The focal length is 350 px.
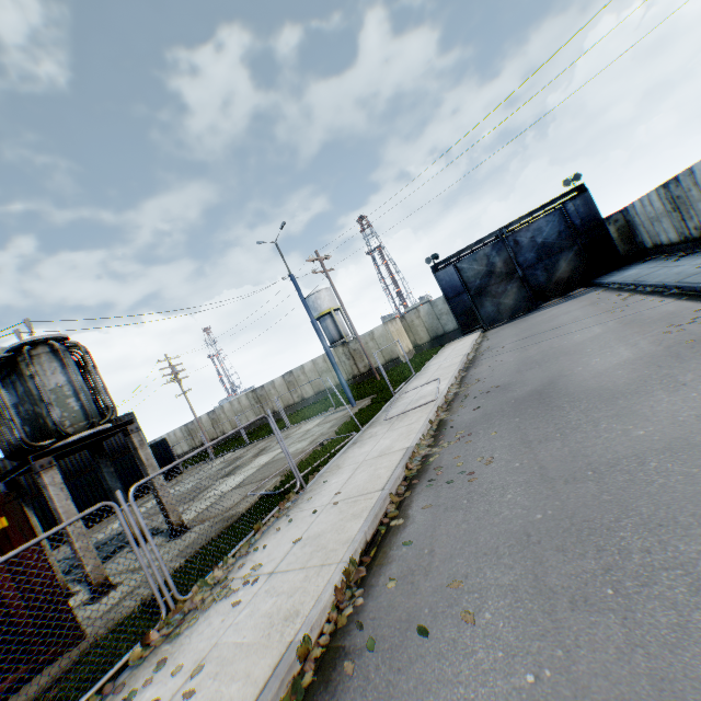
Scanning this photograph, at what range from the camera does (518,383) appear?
9.73 metres

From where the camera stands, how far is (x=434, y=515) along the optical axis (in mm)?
5340

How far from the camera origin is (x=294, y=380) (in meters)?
31.4

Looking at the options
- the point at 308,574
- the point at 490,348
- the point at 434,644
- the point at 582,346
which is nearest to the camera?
the point at 434,644

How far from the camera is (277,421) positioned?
31.5 metres

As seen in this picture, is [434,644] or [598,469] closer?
[434,644]

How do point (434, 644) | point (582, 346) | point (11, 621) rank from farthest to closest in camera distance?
point (582, 346) → point (11, 621) → point (434, 644)

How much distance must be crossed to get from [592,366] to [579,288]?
19.1m

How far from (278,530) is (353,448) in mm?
3961

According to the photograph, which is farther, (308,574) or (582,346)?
(582,346)

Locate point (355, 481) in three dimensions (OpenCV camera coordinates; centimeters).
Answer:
(11, 288, 772)

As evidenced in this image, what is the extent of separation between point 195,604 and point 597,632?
217 inches

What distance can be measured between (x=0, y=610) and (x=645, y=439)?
10220 millimetres

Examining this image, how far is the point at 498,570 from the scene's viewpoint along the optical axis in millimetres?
3742

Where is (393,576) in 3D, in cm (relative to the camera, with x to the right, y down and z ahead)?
(55, 285, 442)

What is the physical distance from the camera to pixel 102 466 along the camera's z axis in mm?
11000

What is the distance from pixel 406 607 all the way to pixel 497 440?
12.8ft

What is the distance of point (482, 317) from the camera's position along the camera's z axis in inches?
1066

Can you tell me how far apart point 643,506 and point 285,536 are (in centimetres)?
556

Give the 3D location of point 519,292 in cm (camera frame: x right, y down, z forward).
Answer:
(1240, -421, 2569)

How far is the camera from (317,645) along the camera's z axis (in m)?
3.86

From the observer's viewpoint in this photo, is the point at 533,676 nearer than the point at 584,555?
Yes

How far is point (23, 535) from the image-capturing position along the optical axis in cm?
626
